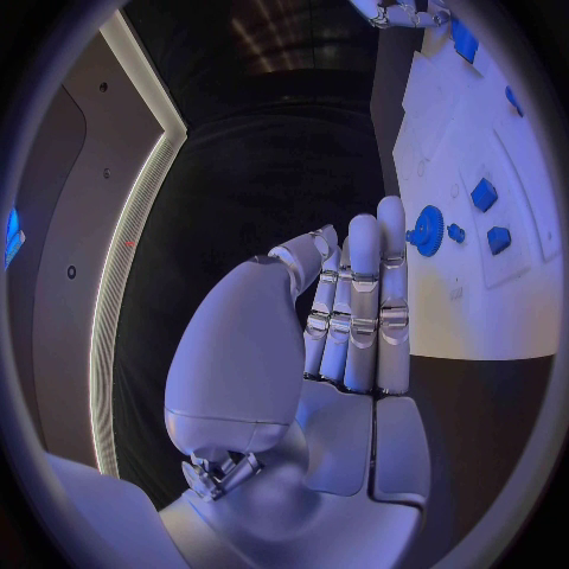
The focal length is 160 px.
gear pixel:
[427, 229]
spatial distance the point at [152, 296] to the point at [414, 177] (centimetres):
117.4
